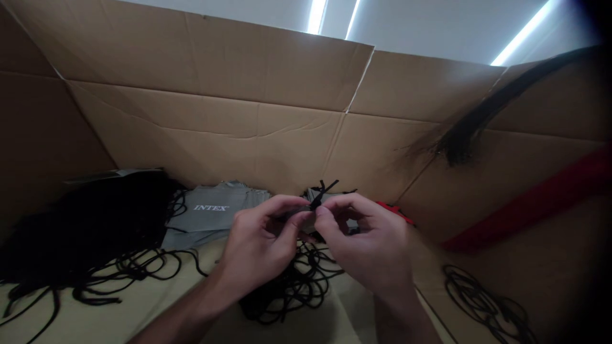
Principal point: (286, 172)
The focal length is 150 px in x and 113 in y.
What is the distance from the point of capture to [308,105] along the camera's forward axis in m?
0.426

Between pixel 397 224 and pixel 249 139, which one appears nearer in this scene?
pixel 397 224

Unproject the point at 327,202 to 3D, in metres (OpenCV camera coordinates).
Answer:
(0.048, 0.047, 0.178)

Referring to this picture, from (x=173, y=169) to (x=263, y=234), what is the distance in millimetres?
551

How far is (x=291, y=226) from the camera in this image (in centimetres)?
17.0

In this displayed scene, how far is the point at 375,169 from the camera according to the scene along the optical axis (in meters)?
0.573

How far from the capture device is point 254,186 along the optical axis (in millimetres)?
596

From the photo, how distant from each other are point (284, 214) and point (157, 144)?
20.84 inches

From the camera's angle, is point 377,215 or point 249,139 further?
point 249,139

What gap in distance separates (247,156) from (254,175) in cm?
9.7

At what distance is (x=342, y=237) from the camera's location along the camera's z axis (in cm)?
14.5

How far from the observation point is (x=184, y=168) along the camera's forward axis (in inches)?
21.04

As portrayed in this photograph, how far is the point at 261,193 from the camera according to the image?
541 millimetres

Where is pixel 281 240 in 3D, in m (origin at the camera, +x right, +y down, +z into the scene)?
(-0.006, 0.093, 0.155)

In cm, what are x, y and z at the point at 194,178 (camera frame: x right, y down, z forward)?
(-34.3, 3.2, 56.4)

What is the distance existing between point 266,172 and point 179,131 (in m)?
0.314

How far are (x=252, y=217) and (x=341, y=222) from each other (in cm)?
12.8

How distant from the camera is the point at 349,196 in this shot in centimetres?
16.9

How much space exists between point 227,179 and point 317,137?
382 millimetres

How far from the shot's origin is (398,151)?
0.526 meters

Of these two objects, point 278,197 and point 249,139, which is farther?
point 249,139
